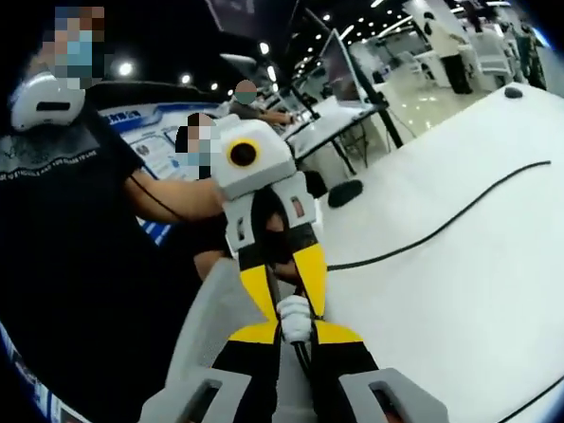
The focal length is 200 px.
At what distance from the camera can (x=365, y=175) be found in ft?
1.653

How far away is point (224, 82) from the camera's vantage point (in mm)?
3404

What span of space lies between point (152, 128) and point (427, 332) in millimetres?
2478

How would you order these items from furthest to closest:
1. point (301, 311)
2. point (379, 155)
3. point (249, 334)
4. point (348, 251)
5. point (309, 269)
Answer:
point (379, 155)
point (348, 251)
point (309, 269)
point (301, 311)
point (249, 334)

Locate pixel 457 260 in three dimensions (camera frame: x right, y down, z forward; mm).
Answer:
(239, 62, 189)

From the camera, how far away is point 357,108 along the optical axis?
1.656 ft

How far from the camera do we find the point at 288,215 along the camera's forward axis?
16.2 cm

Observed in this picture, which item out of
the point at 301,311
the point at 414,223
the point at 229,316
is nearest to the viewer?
the point at 301,311

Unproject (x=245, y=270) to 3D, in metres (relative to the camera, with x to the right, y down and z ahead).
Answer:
(-0.029, 0.046, 0.150)

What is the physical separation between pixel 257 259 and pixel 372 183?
0.407 metres

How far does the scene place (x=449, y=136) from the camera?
37.1cm

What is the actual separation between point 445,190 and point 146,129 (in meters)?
2.377

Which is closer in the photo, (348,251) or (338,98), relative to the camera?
(348,251)

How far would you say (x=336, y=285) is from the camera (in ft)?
1.007

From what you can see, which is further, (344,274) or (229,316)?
(344,274)

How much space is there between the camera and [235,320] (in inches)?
9.97

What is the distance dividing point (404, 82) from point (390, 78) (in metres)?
0.589

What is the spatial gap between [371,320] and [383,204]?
0.242m

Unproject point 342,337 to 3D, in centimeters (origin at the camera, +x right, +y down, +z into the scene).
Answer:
(2.9, 6.1, 8.1)

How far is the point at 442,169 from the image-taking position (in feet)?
1.058

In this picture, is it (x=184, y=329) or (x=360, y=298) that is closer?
(x=184, y=329)

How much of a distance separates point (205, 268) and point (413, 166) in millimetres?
601

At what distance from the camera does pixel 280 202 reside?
0.173m
